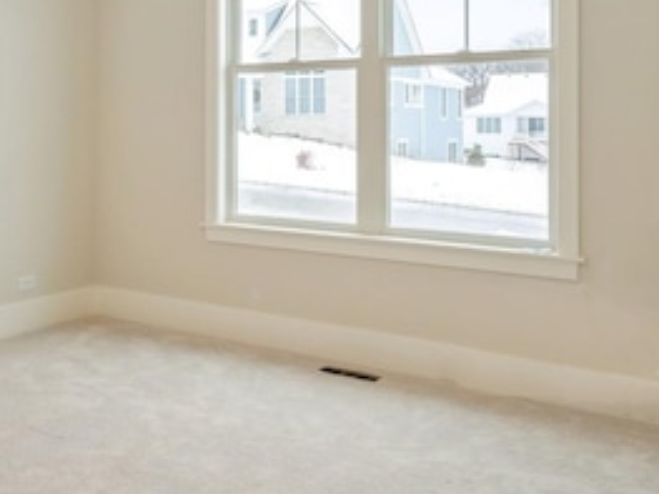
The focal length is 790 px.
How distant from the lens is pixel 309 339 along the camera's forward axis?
4595 mm

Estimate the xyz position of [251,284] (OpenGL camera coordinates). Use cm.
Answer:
(-48, -22, -477)

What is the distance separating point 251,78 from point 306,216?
929 millimetres

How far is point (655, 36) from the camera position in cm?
364

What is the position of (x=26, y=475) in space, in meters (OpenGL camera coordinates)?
(-1.11, -0.83, -2.87)

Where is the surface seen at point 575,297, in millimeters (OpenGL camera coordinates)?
(1093, -204, -3960)

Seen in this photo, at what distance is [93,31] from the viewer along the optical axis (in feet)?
16.6

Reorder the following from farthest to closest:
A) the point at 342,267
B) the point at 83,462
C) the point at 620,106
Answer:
1. the point at 342,267
2. the point at 620,106
3. the point at 83,462

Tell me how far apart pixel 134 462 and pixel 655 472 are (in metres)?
1.93

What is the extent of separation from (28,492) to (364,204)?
2373mm

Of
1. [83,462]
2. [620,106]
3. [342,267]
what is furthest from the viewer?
[342,267]

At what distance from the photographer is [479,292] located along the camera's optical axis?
415 cm

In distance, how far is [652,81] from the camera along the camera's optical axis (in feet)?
12.1

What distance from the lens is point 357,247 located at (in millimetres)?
4430

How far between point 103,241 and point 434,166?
2.32m

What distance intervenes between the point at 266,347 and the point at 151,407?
3.81 feet

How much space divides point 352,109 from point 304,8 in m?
0.68

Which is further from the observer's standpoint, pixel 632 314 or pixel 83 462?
pixel 632 314

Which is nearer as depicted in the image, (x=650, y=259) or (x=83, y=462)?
(x=83, y=462)

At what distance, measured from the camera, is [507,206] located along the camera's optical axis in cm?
416

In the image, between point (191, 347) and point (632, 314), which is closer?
point (632, 314)

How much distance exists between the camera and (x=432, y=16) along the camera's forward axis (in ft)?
13.8

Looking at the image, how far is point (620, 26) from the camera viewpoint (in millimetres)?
3712
